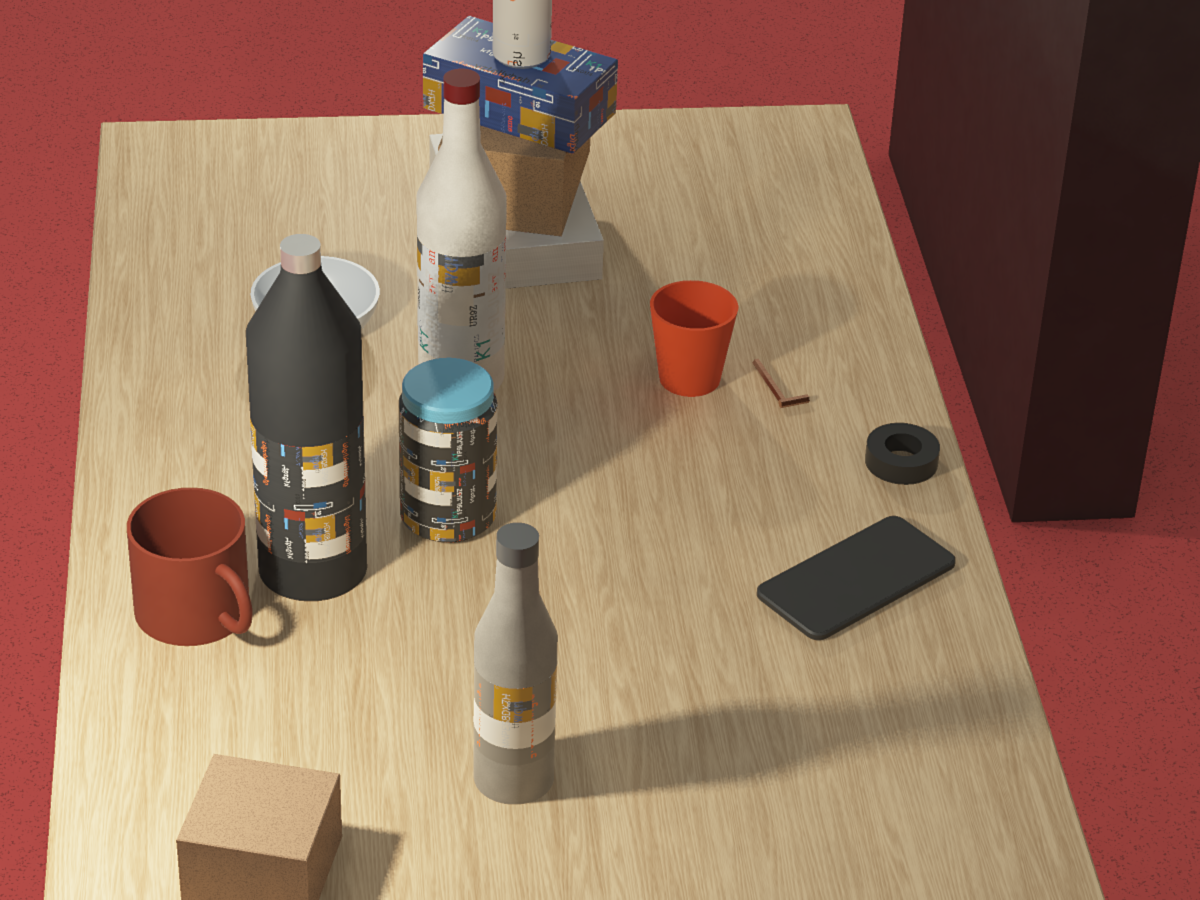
Question: Work out how far the spot at pixel (60,855) is from the camera's viewpoint. (Unit: metres) Format: JSON
Answer: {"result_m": 2.08}

Question: Work out how far the spot at pixel (563,569) is from the camera's viewpoint. (Unit: metres) Format: JSON
Answer: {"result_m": 2.35}

Question: Work out how far the bottle at (515,677) is from the camera's viewpoint. (Unit: metres) Format: JSON
Answer: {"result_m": 2.05}

